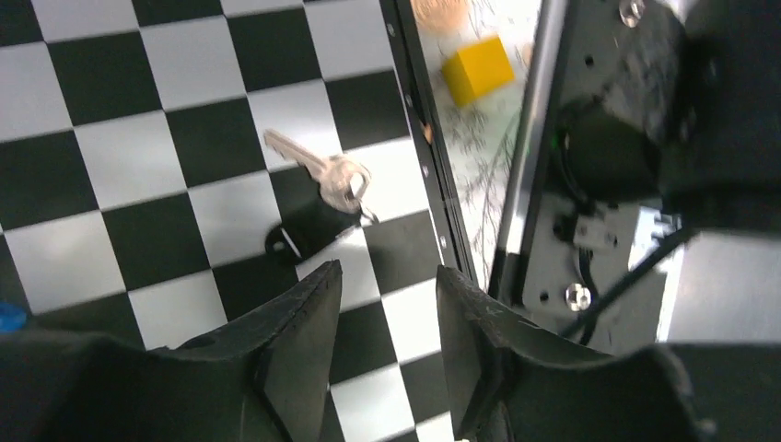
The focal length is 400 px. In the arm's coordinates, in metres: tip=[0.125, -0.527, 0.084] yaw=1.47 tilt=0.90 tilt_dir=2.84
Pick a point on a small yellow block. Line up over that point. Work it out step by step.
Small yellow block: at (478, 71)
Spot straight below the gripper: (365, 264)
Gap right in the picture ≈ 0.056 m
Gap up in the picture ≈ 0.097 m
Picture right, in the arm's axes = (cos(yaw), sin(yaw)) = (cos(1.47), sin(1.47)) = (0.101, 0.995)
Picture up, in the arm's axes = (-sin(yaw), cos(yaw)) = (-0.995, 0.101)
Move = gap right × picture right + gap up × picture up = 0.056 × (0.101, 0.995) + 0.097 × (-0.995, 0.101) = (-0.091, 0.066) m
New position = tip + move = (0.125, -0.527) + (-0.091, 0.066) = (0.034, -0.461) m
Distance to move = √((-0.091)² + 0.066²) = 0.112 m
Lined up before the move (within 0.02 m)? 0.112 ≥ 0.02, so no
